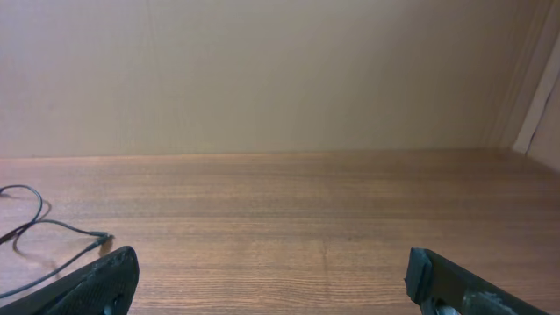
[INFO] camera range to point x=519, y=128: 634 mm
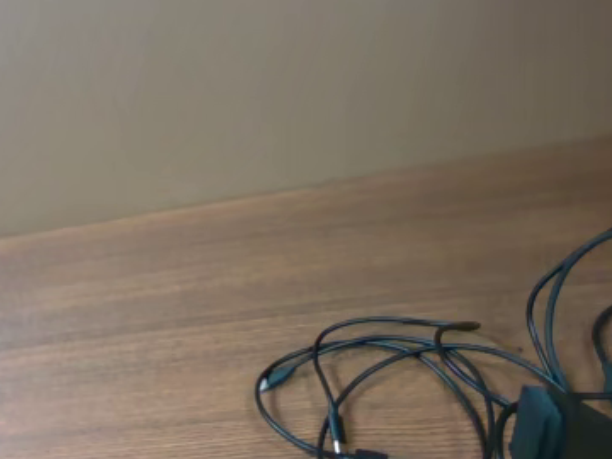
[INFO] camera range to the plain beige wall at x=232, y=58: 560 mm
